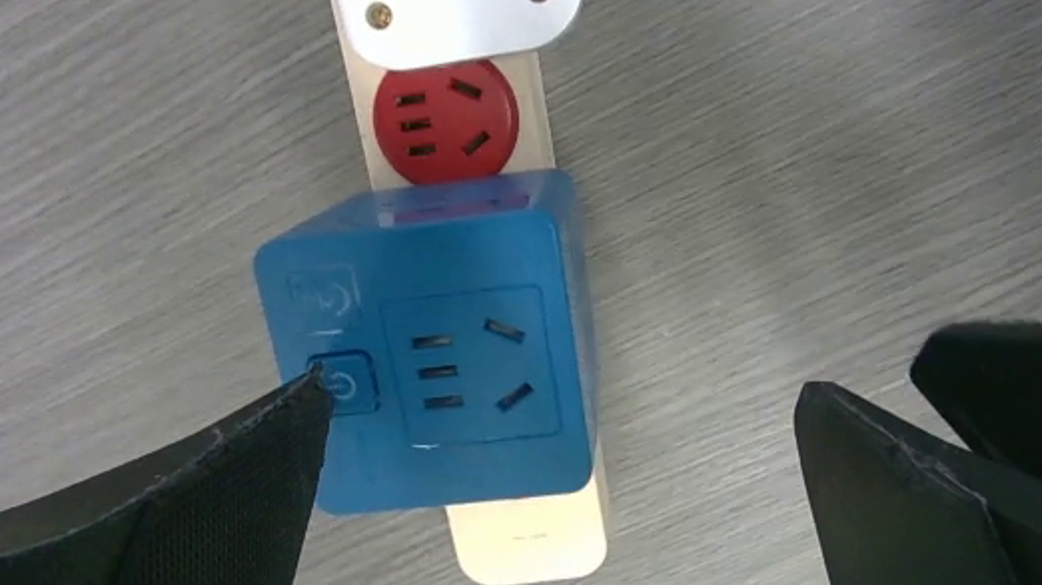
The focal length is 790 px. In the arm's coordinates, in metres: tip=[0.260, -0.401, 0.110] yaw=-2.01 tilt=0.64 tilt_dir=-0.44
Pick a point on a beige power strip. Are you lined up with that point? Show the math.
Beige power strip: pixel (547, 538)
Going straight down, the gripper lands at: (569, 393)
Offset right in the image: about -0.007 m
Offset up in the image: about -0.069 m
Image right, in the arm's axes = (cos(yaw), sin(yaw)) = (cos(-2.01), sin(-2.01)) = (-0.425, -0.905)
Image up, in the arm's axes = (-sin(yaw), cos(yaw)) = (0.905, -0.425)
Move = offset right * image right + offset up * image up = -0.007 * (-0.425, -0.905) + (-0.069) * (0.905, -0.425) = (-0.059, 0.036) m
New position = tip + move = (0.260, -0.401) + (-0.059, 0.036) = (0.201, -0.365) m
Distance to move = sqrt((-0.059)^2 + 0.036^2) = 0.069 m
Lined up (within 0.02 m)? 0.069 >= 0.02, so no
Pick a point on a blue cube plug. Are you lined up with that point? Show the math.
Blue cube plug: pixel (436, 300)
Going straight down, the gripper lands at: (569, 393)
Offset right in the image: about -0.025 m
Offset up in the image: about 0.018 m
Image right, in the arm's axes = (cos(yaw), sin(yaw)) = (cos(-2.01), sin(-2.01)) = (-0.425, -0.905)
Image up, in the arm's axes = (-sin(yaw), cos(yaw)) = (0.905, -0.425)
Move = offset right * image right + offset up * image up = -0.025 * (-0.425, -0.905) + 0.018 * (0.905, -0.425) = (0.027, 0.015) m
New position = tip + move = (0.260, -0.401) + (0.027, 0.015) = (0.287, -0.386) m
Distance to move = sqrt(0.027^2 + 0.015^2) = 0.031 m
Lined up (within 0.02 m)? 0.031 >= 0.02, so no
